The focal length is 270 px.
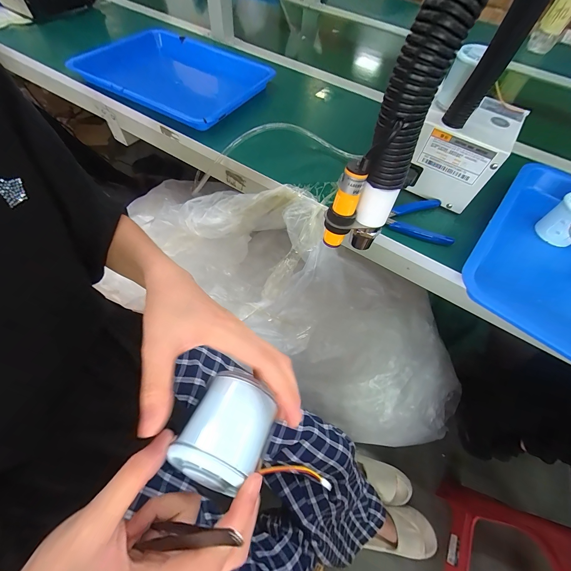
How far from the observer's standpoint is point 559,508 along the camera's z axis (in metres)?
0.759

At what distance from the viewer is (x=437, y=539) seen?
0.748m

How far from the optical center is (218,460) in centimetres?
15.5

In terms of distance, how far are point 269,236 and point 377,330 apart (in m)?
0.341

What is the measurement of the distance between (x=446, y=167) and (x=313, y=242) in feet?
0.693

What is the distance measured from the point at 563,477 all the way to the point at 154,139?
1.343 meters

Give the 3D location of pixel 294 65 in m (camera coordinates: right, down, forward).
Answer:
(0.020, -0.507, 0.633)

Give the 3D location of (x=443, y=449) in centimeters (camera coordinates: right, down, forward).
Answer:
(52.8, 54.6, 91.4)

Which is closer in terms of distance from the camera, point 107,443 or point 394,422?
point 107,443

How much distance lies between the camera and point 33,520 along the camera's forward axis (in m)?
0.273

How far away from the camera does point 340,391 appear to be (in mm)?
675

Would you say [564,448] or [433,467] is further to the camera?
[433,467]

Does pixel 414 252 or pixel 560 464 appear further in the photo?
pixel 560 464

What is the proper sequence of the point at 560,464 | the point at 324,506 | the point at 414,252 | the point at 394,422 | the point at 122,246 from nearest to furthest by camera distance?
the point at 122,246 < the point at 414,252 < the point at 324,506 < the point at 394,422 < the point at 560,464

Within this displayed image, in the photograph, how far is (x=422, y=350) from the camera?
706 millimetres

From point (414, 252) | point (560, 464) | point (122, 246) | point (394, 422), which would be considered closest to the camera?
point (122, 246)

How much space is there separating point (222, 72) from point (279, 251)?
40.5 cm

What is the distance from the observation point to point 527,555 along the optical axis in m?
0.748

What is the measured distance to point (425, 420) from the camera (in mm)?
739

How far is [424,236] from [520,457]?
91.6 cm

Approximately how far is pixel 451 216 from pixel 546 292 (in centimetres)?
16.6

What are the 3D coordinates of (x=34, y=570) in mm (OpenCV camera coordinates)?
(-133, 151, 146)

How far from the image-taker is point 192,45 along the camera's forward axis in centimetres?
61.0
